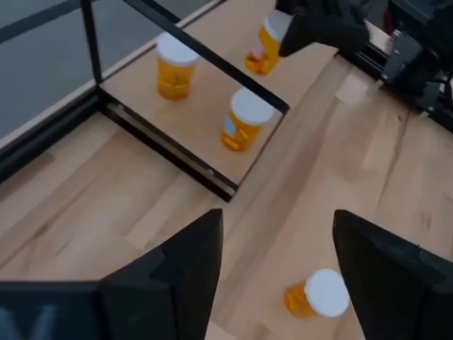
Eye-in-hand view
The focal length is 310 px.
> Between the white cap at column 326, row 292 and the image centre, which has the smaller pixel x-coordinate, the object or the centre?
The centre
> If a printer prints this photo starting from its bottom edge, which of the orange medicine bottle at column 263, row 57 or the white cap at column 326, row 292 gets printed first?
The white cap
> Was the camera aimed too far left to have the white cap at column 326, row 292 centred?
Yes
